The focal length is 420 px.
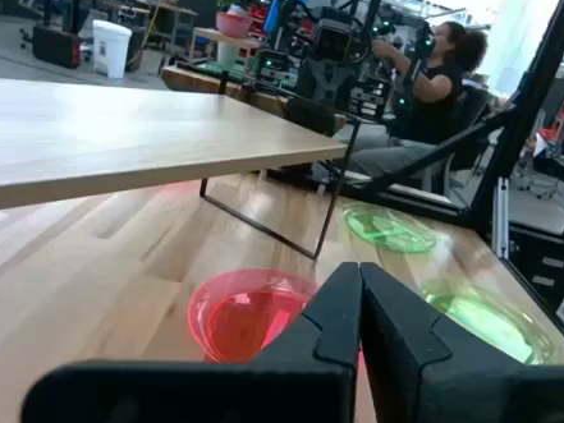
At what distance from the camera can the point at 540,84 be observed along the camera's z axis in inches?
25.90

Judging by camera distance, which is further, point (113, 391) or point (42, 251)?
point (42, 251)

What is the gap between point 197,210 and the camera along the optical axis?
570 mm

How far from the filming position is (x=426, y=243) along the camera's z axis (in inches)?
25.54

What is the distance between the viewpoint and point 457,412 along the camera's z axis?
4.6cm

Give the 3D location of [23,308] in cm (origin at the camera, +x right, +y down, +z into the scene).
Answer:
(-19.6, 7.4, 33.6)

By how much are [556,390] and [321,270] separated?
469mm

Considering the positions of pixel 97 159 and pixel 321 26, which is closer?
pixel 97 159

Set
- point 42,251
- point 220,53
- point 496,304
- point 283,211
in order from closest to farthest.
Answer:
point 42,251 < point 496,304 < point 283,211 < point 220,53

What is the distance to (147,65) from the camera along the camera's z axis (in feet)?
18.729

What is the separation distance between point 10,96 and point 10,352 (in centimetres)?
17.8

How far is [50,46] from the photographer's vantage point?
16.974ft

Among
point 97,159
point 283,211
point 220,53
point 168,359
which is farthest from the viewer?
point 220,53

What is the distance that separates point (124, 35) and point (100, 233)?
213.10 inches

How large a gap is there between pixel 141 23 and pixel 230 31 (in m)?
4.089

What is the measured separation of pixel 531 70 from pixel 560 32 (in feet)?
0.230

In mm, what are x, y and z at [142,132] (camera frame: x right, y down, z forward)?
(-101, -58, 315)

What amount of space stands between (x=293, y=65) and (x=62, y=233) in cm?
34.3

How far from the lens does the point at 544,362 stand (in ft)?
1.369

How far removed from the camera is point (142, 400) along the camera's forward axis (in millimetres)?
36

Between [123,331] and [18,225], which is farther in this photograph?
[18,225]

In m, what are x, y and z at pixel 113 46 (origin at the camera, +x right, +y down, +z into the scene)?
(-2.021, -1.995, 5.186)

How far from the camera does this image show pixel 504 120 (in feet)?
2.265
